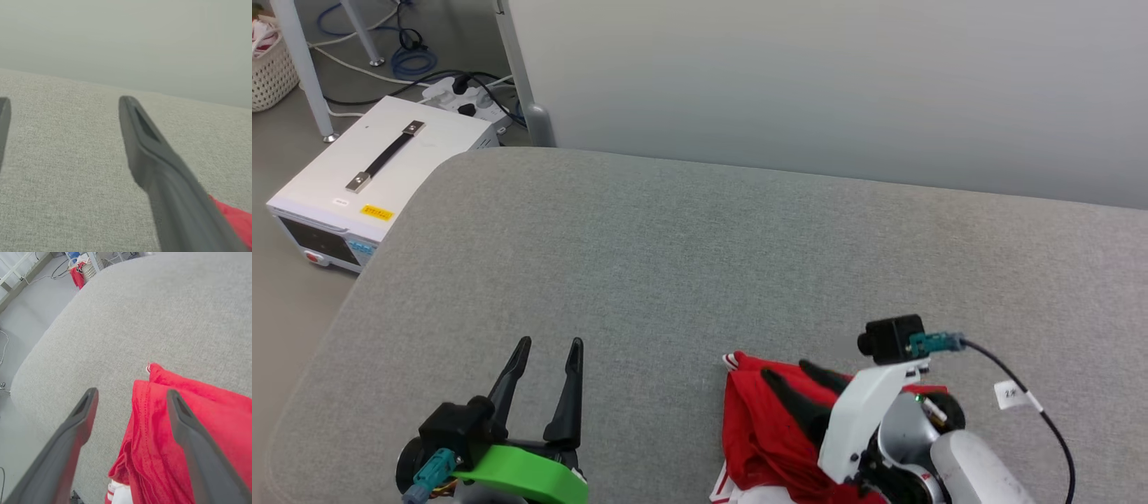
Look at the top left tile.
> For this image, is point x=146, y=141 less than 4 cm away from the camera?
Nope
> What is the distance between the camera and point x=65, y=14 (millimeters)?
Roughly 639 mm from the viewpoint.
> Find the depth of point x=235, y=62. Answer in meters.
I'd estimate 0.79 m.
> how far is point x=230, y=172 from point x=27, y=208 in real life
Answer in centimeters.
Estimated: 25 cm.
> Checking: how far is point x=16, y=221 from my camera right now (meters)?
Depth: 0.23 m.
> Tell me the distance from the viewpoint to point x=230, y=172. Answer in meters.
Close to 0.39 m.
